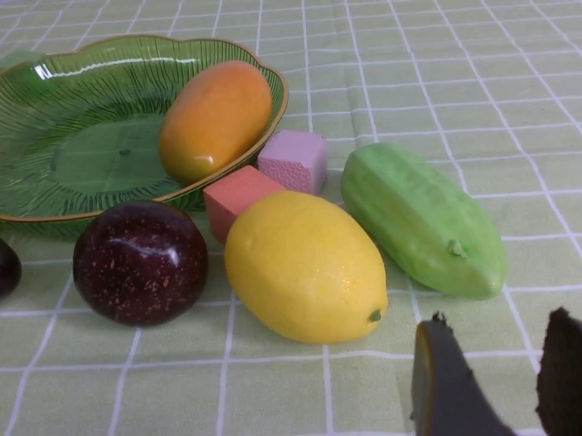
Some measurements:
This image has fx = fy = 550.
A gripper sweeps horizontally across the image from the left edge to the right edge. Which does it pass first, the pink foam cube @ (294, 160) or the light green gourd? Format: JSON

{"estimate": "the pink foam cube"}

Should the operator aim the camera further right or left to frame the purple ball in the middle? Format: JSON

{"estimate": "left"}

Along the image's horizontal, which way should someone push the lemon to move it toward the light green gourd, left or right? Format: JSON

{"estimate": "right"}

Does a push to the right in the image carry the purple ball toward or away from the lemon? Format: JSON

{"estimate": "toward"}

